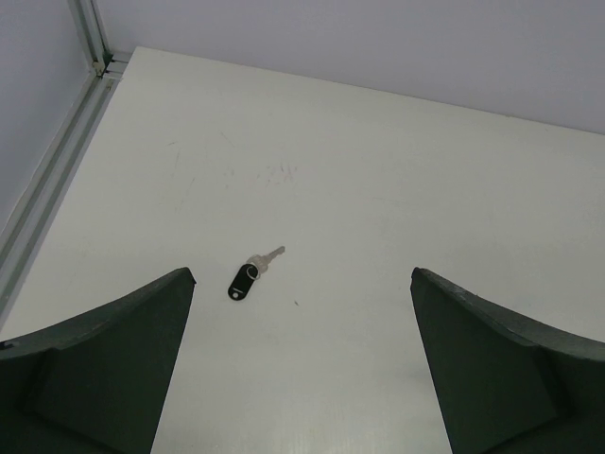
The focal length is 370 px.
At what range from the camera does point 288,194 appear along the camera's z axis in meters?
0.513

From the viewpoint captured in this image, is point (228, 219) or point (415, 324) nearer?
point (415, 324)

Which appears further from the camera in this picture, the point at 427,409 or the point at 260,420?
the point at 427,409

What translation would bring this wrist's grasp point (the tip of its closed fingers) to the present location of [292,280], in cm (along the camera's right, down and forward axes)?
(-1.3, 4.0, 29.8)

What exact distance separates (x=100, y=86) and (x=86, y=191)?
24.4 centimetres

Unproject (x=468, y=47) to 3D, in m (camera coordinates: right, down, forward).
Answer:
(0.268, -0.302, 0.600)

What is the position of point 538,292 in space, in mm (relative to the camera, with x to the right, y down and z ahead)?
(319, 82, 502)

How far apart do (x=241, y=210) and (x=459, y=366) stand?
40.7cm

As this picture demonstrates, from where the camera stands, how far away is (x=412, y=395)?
40.0cm

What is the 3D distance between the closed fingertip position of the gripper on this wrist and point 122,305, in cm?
6.8

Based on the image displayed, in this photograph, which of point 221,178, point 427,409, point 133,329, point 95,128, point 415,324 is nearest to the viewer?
point 133,329

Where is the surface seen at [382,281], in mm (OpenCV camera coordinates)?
(98, 61, 468)

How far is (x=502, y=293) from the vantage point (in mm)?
491

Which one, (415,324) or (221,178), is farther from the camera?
(221,178)

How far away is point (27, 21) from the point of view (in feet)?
1.509

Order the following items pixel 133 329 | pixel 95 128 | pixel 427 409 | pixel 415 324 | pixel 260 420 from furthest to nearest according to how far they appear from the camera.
pixel 95 128, pixel 415 324, pixel 427 409, pixel 260 420, pixel 133 329

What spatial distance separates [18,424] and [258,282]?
14.80 inches

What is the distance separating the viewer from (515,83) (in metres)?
0.653

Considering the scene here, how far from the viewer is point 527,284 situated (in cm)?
50.6

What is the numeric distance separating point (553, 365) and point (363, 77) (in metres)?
0.660

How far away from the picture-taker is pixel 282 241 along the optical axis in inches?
18.60

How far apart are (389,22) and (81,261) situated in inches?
21.57

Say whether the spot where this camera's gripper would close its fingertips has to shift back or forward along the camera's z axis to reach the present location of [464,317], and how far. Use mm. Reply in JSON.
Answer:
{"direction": "back", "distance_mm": 49}

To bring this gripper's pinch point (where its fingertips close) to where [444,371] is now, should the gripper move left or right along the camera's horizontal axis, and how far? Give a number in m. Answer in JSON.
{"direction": "right", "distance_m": 0.045}

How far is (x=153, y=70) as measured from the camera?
23.36 inches

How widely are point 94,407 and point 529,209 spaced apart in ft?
2.128

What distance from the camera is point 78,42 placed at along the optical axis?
0.579m
